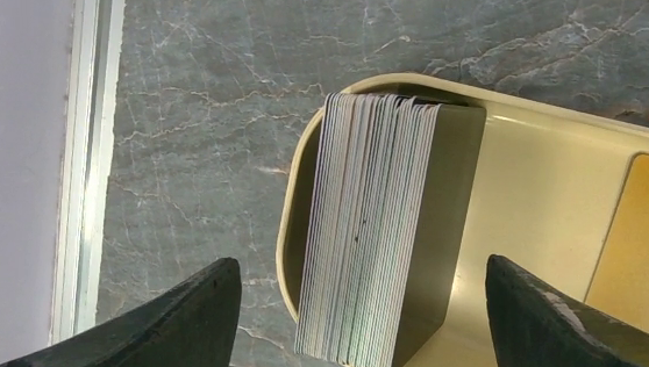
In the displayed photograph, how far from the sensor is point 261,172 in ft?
0.742

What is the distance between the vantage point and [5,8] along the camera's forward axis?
10.65 inches

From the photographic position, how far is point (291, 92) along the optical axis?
0.215m

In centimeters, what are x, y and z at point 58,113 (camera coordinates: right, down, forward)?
(-15.6, -4.1, 31.2)

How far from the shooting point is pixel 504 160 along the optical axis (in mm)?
180

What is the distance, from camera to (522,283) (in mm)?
110

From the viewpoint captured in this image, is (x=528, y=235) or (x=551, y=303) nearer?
(x=551, y=303)

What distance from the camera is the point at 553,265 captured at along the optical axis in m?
0.177

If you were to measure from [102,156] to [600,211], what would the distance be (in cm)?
22.8

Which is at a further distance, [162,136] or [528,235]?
[162,136]

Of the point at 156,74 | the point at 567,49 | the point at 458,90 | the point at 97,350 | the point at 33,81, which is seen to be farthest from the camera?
the point at 33,81

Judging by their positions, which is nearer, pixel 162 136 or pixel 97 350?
pixel 97 350

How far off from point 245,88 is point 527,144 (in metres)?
0.120

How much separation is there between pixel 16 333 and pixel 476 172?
305 millimetres

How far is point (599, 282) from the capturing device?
171mm

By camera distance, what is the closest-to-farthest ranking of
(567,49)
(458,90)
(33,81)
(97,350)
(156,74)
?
(97,350)
(458,90)
(567,49)
(156,74)
(33,81)

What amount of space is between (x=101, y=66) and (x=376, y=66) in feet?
0.467

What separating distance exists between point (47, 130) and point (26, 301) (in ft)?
0.360

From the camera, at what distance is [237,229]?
0.772 feet

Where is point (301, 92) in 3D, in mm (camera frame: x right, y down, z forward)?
(-9, -38, 213)

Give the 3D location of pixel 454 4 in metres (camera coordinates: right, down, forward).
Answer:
(0.048, -0.066, 0.183)

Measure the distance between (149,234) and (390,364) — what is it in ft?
0.505

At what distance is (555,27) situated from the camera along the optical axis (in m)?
0.171
